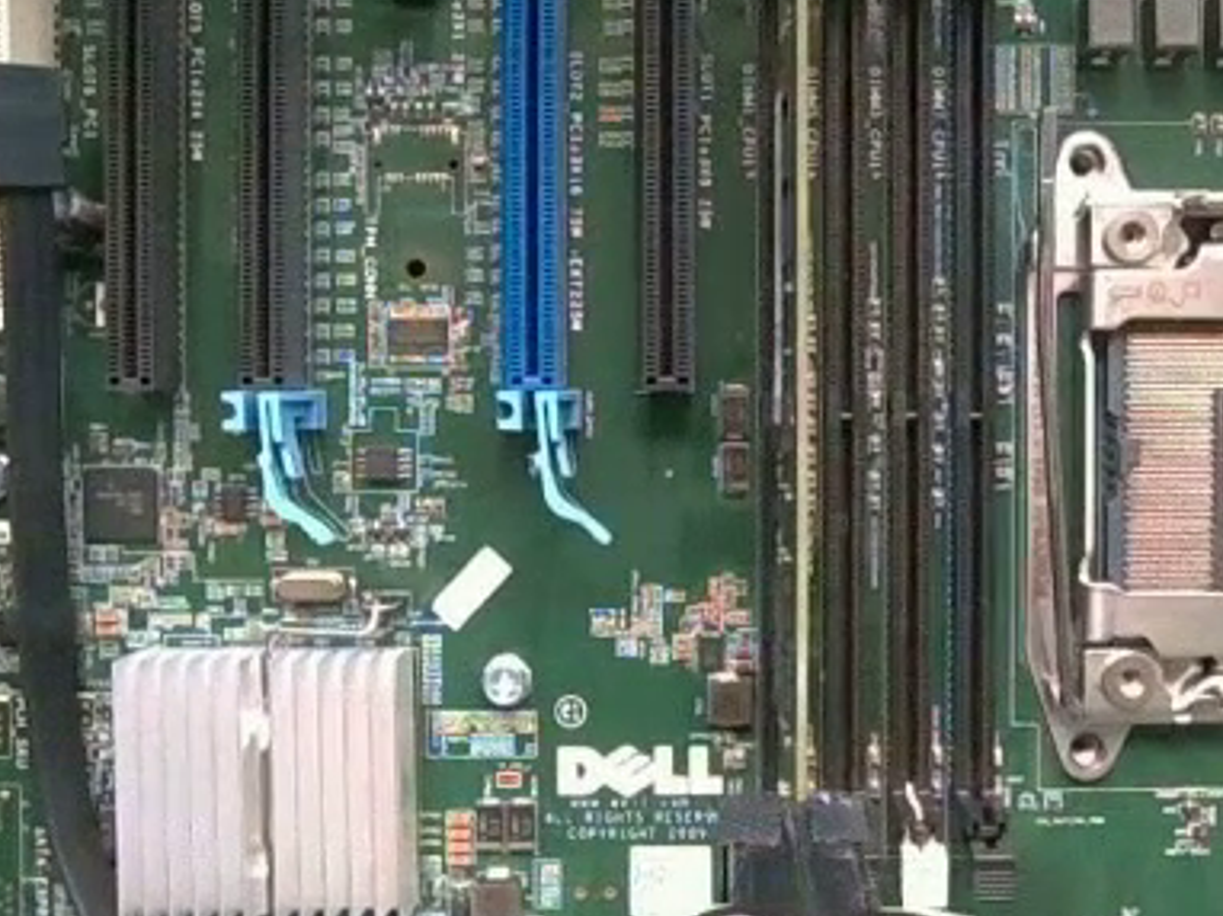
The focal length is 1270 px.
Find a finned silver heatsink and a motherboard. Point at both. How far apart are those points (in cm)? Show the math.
Finned silver heatsink: pixel (264, 763), depth ~ 19.3 cm
Motherboard: pixel (782, 245), depth ~ 19.9 cm
Difference in the image plane ~ 11.3 cm
Depth difference = 19.9 - 19.3 = 0.6 cm
Straight-line distance = sqrt(difference in the image plane**2 + depth difference**2) = sqrt(11.3**2 + 0.6**2) = 11.3 cm
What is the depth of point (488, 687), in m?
0.199
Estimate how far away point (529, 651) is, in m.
0.201
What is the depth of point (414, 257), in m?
0.201
